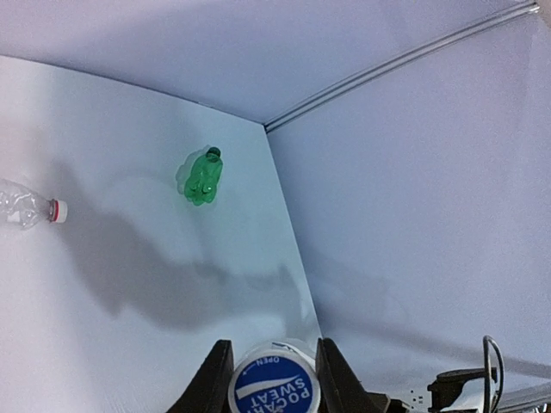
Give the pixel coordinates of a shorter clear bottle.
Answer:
(21, 207)

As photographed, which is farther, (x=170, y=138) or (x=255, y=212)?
(x=255, y=212)

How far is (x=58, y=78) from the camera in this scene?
0.38 metres

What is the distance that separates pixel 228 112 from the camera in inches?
31.23

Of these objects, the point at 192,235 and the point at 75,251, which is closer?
the point at 75,251

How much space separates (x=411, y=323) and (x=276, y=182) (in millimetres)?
563

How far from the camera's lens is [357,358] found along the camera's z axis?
2.568 feet

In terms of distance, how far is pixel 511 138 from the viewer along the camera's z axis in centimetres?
56.1

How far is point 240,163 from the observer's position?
0.74 meters

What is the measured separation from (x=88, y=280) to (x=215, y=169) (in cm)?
33.1

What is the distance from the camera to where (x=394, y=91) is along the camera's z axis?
0.73 meters

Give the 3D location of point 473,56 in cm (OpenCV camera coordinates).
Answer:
(54.4, -39.6, 60.0)

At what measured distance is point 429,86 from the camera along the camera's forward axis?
679 mm

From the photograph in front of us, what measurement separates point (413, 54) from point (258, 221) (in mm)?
628

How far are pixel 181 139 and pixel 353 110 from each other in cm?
49.5

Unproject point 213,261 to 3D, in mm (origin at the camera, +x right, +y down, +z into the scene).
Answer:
(-119, 118, 563)

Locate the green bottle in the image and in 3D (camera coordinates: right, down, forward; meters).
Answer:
(204, 176), at (-0.131, -0.048, 0.547)

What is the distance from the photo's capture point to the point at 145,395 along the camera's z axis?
35.0cm
